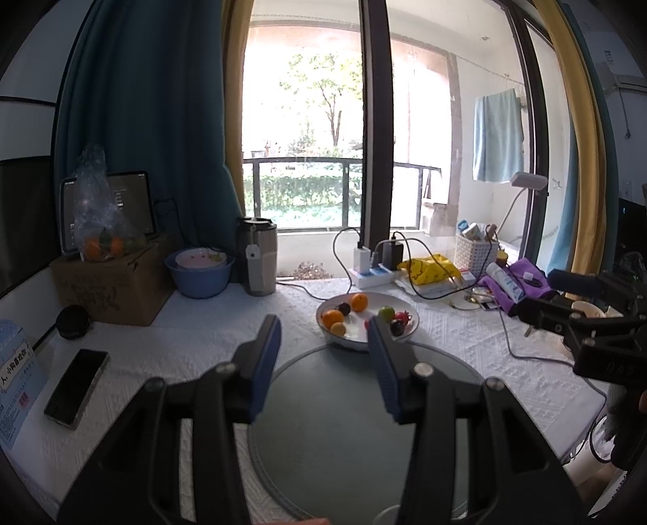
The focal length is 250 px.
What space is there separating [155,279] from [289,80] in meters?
1.650

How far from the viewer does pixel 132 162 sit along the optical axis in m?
0.435

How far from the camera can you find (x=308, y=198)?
2047 mm

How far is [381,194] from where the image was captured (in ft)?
2.162

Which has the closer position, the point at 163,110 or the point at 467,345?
the point at 467,345

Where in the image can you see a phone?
(77, 388)

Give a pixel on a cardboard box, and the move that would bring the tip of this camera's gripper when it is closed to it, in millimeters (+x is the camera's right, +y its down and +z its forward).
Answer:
(113, 283), offset (-370, 6, 195)

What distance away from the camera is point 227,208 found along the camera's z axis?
48.6 centimetres

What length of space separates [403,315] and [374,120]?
0.493 metres

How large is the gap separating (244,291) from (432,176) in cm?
217.2

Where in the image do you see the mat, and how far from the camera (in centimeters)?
[344, 424], 23.2 centimeters

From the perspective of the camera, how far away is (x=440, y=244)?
210.0 cm

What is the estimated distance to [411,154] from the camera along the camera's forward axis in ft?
7.032

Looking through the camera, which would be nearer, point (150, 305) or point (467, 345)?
point (467, 345)

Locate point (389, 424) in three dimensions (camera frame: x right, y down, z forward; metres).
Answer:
(0.077, 0.185, 0.228)

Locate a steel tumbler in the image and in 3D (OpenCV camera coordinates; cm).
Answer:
(261, 259), at (-12.2, -0.3, 49.6)

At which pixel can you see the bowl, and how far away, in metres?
(348, 343), 0.338 metres

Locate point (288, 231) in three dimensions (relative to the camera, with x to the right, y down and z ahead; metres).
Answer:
(-0.270, -0.246, 2.041)

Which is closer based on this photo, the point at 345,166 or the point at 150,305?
the point at 150,305

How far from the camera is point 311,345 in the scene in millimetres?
378

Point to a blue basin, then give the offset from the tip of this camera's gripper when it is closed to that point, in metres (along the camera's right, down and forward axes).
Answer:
(200, 275), offset (-0.240, -0.006, 0.321)

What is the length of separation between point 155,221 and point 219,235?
0.167 meters

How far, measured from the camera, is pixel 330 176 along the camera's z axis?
2.015m
